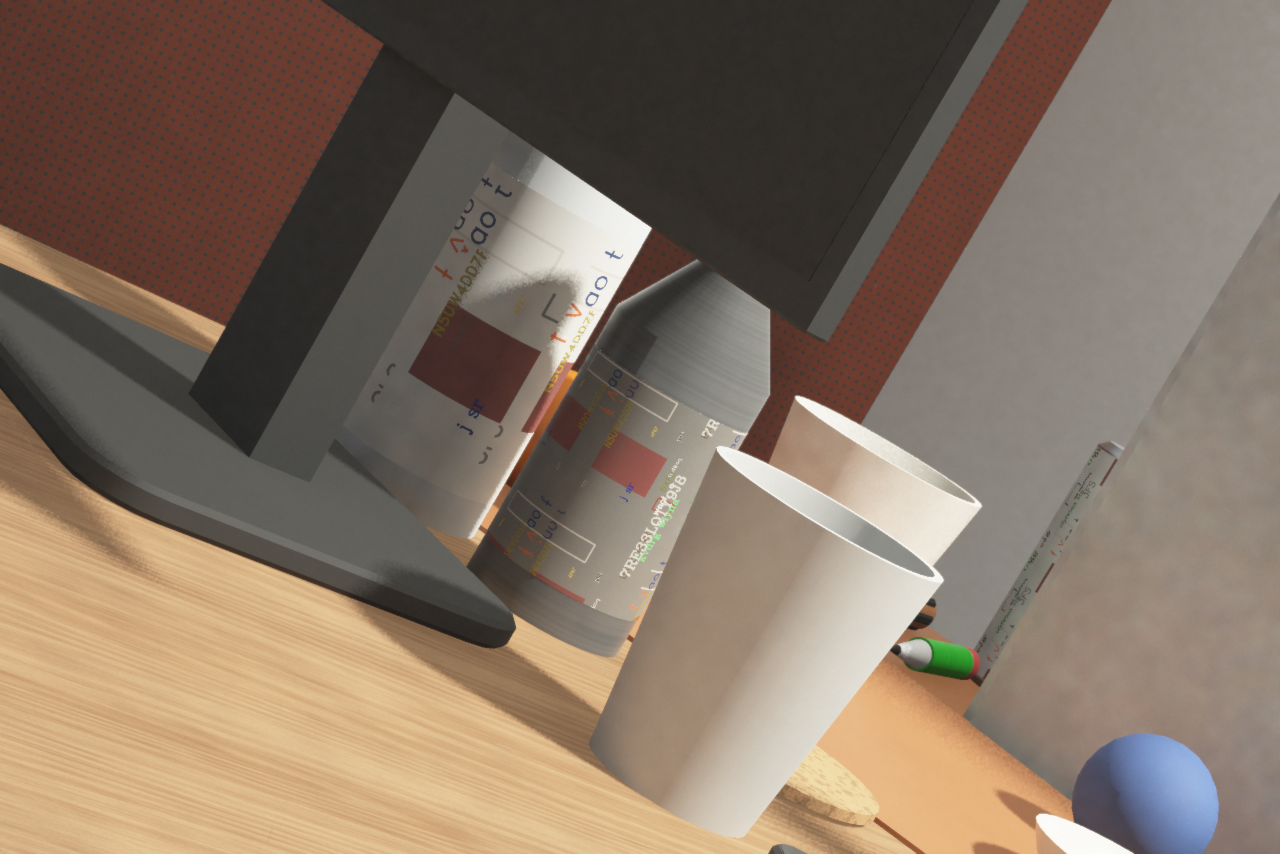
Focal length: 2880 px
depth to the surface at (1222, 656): 47 inches
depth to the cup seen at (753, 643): 33 inches
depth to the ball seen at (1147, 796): 44 inches
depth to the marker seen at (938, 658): 52 inches
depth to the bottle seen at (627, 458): 38 inches
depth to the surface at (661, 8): 33 inches
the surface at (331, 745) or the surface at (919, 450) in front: The surface at (331, 745)
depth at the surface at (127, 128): 153 inches
